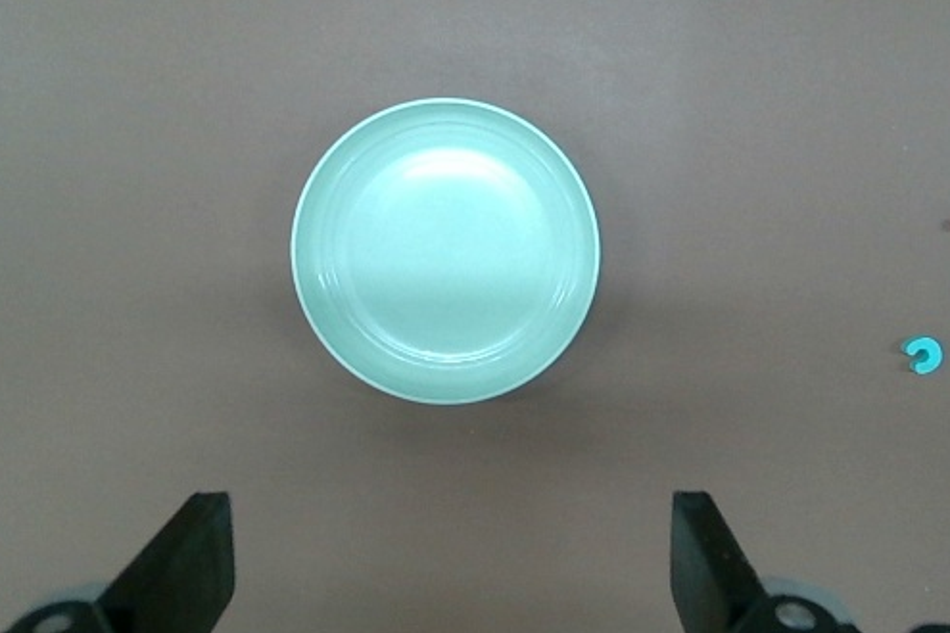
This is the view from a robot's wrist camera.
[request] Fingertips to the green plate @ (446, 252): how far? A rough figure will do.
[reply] 338 millimetres
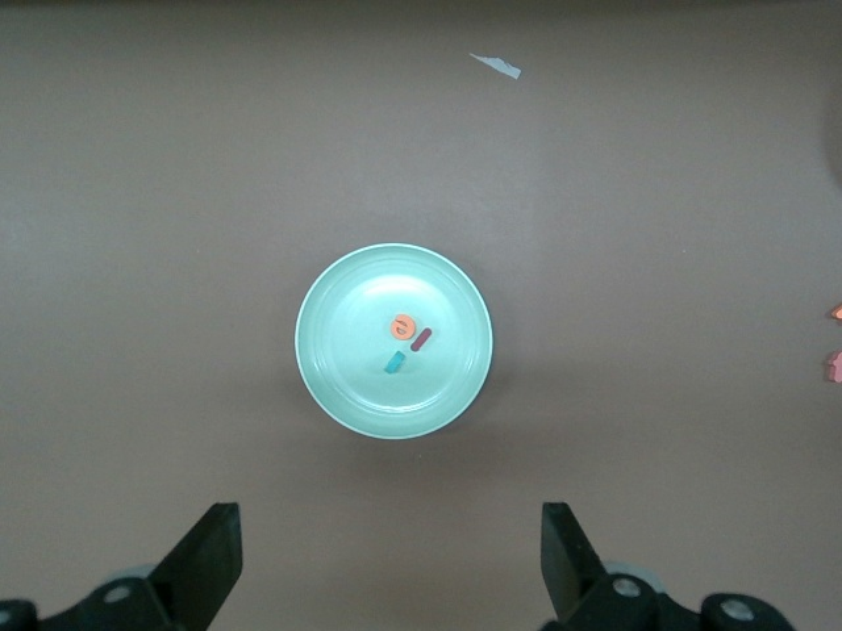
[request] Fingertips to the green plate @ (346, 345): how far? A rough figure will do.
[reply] 377 millimetres
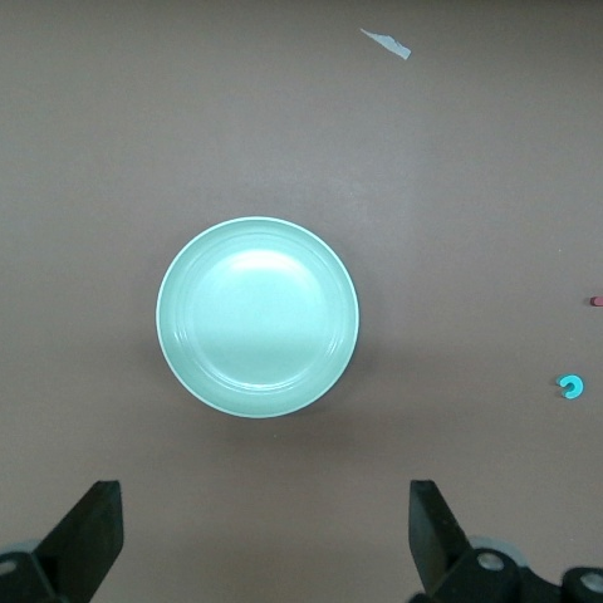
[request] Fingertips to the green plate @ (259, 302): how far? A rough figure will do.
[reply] 339 millimetres
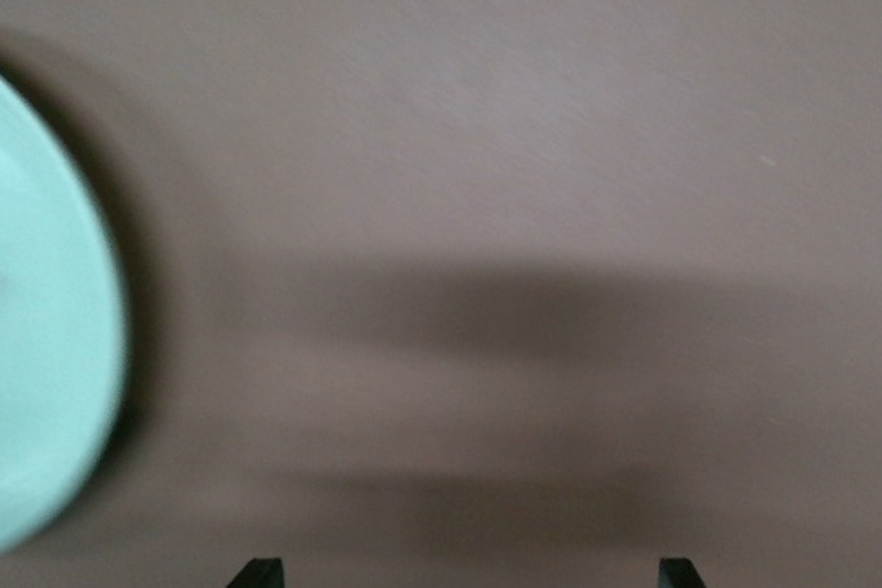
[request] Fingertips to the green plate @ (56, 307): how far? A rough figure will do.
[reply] 177 millimetres
